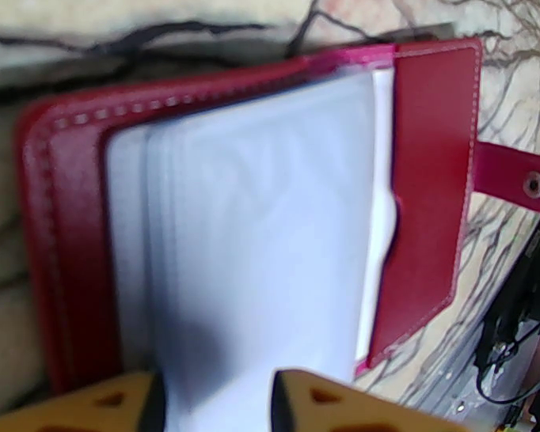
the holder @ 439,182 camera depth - 0.164 metres.
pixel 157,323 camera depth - 0.087 metres.
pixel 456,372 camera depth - 0.309 metres.
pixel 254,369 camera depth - 0.110 metres.
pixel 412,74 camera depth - 0.136 metres.
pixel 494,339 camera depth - 0.336 metres.
